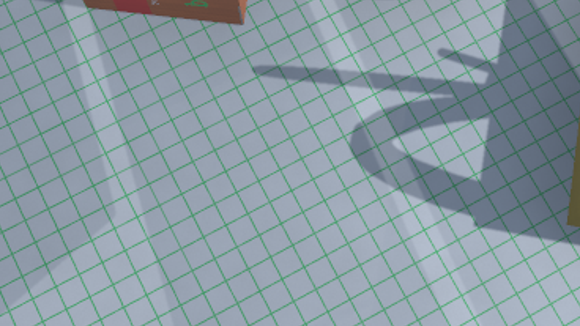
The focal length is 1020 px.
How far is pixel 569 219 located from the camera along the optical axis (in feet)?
1.544

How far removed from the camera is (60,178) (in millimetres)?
489

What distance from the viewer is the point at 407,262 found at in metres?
0.476

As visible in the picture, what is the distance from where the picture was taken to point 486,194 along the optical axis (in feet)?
1.580
